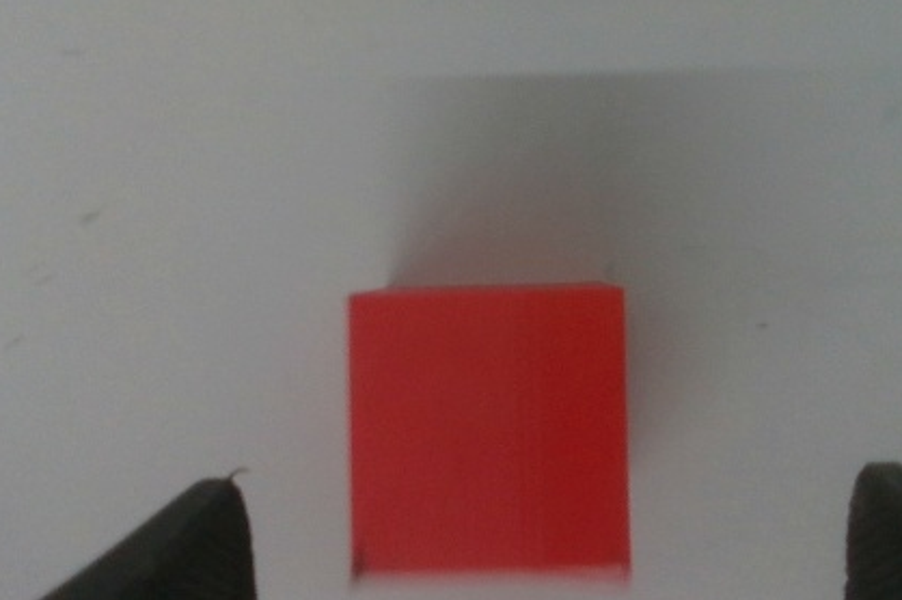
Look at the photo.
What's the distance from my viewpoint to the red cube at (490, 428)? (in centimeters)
17.9 centimeters
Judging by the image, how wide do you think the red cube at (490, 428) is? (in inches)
2.0 inches
